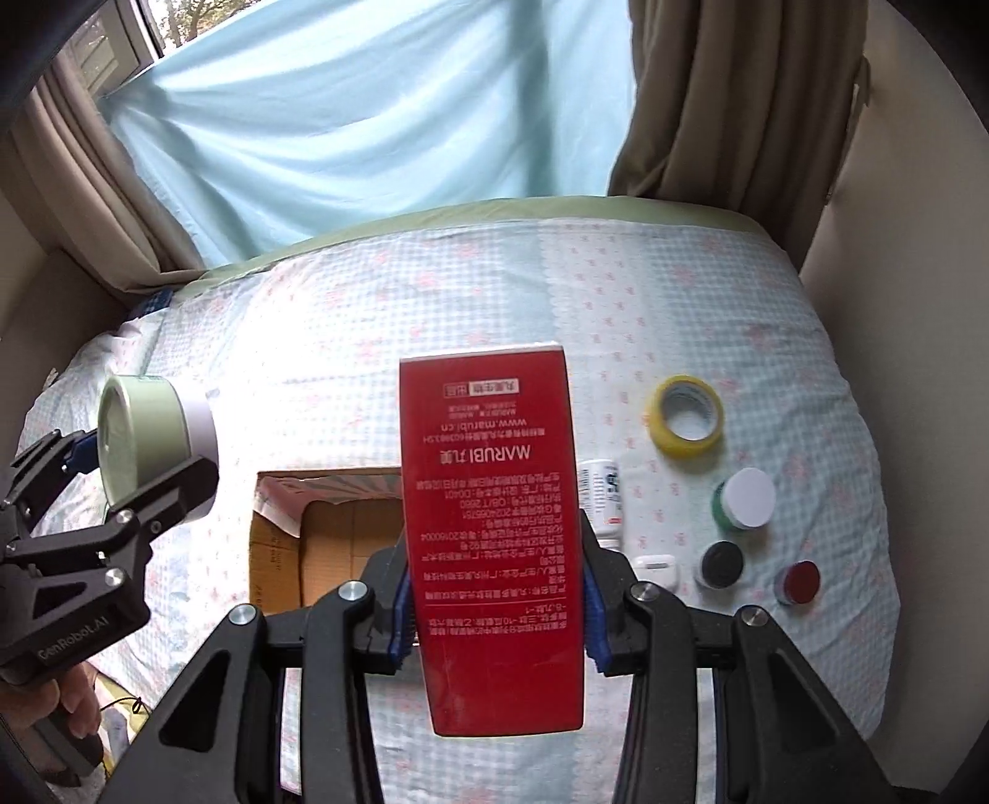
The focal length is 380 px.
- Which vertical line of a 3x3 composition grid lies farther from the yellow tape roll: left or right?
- left
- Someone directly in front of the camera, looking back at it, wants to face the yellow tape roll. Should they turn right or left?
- left
